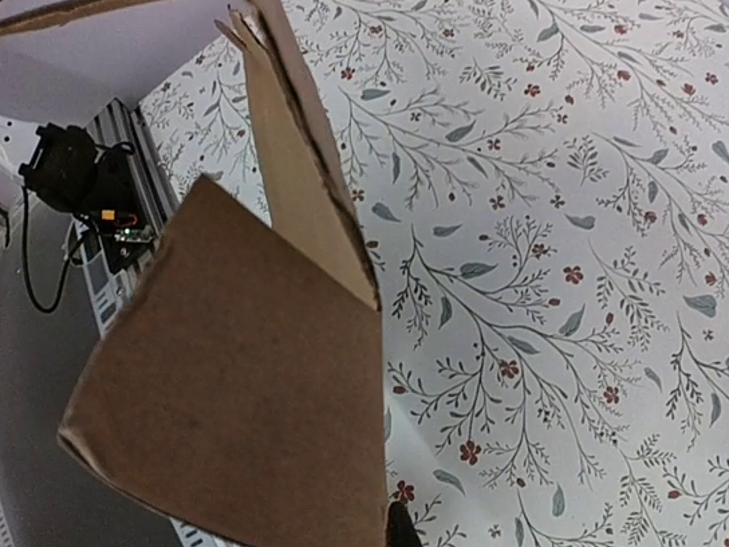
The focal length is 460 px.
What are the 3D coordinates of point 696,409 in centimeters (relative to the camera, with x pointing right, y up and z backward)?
(26.9, -10.9, -29.1)

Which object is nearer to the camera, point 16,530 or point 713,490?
point 713,490

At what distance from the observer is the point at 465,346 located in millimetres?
365

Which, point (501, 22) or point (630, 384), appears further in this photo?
point (501, 22)

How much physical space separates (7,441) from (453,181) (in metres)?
0.689

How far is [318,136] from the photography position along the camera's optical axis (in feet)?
0.387

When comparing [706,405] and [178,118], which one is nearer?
[706,405]

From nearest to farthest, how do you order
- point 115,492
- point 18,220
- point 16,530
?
point 115,492 → point 16,530 → point 18,220

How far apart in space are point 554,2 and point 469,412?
46.9cm

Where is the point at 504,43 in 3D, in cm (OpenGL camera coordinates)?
(15.4, 25.5, -44.7)

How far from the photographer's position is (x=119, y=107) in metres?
0.621

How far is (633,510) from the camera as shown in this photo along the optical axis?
11.17 inches

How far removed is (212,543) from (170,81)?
60.3 cm

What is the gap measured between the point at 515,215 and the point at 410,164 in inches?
4.44

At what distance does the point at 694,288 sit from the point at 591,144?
0.539 ft

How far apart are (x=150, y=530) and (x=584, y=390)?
442 mm

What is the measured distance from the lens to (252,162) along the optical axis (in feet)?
1.608

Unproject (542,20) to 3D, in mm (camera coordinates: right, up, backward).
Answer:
(202, 292, -444)

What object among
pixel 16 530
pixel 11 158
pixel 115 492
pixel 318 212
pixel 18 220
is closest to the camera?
pixel 318 212

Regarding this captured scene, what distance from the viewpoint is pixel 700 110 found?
1.181ft

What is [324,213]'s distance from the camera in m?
0.114

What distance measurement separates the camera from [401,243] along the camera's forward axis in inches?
16.13

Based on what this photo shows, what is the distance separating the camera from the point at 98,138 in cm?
60.6
